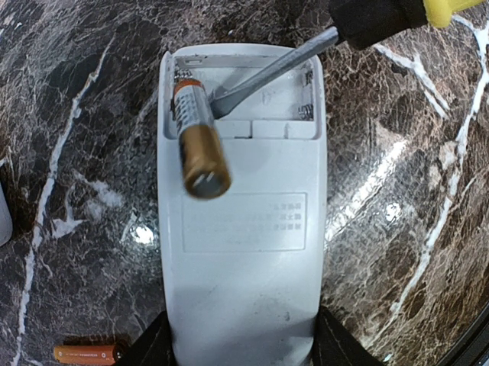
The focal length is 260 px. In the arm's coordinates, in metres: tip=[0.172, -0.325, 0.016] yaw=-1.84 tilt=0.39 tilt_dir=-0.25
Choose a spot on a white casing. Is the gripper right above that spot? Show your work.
White casing: pixel (241, 252)
Going straight down, the gripper lands at: (244, 322)
Gap right in the picture ≈ 0.000 m
Gap up in the picture ≈ 0.033 m
Picture right, in the arm's axes = (cos(yaw), sin(yaw)) = (cos(-1.84), sin(-1.84)) = (-0.266, -0.964)
Picture up, in the arm's axes = (-sin(yaw), cos(yaw)) = (0.964, -0.266)
Move = gap right × picture right + gap up × picture up = 0.000 × (-0.266, -0.964) + 0.033 × (0.964, -0.266) = (0.032, -0.009) m
New position = tip + move = (0.172, -0.325) + (0.032, -0.009) = (0.204, -0.334) m
Distance to move = √(0.032² + (-0.009)²) = 0.033 m
Lined up (within 0.02 m)? 0.033 ≥ 0.02, so no
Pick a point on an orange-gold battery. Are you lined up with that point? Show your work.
Orange-gold battery: pixel (204, 168)
Going straight down, the gripper lands at: (244, 322)
Gap right in the picture ≈ -0.007 m
Gap up in the picture ≈ 0.058 m
Picture right, in the arm's axes = (cos(yaw), sin(yaw)) = (cos(-1.84), sin(-1.84)) = (-0.266, -0.964)
Picture up, in the arm's axes = (-sin(yaw), cos(yaw)) = (0.964, -0.266)
Move = gap right × picture right + gap up × picture up = -0.007 × (-0.266, -0.964) + 0.058 × (0.964, -0.266) = (0.058, -0.009) m
New position = tip + move = (0.172, -0.325) + (0.058, -0.009) = (0.230, -0.334) m
Distance to move = √(0.058² + (-0.009)²) = 0.059 m
Lined up (within 0.02 m)? 0.059 ≥ 0.02, so no
